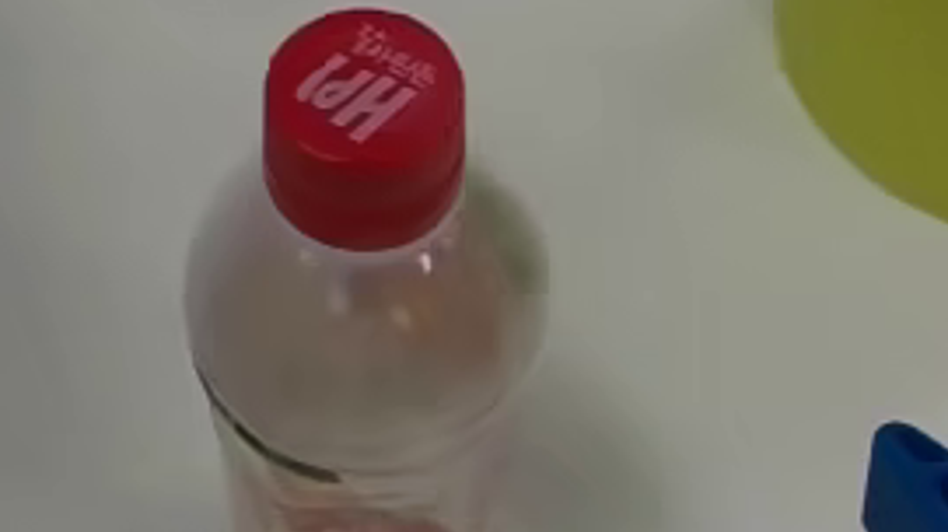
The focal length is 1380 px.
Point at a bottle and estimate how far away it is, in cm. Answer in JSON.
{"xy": [362, 344], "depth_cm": 22.8}
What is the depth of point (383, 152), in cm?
19.8
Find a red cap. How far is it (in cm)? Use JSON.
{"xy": [355, 127], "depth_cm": 20.0}
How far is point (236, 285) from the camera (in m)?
0.23
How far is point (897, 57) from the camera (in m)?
0.41
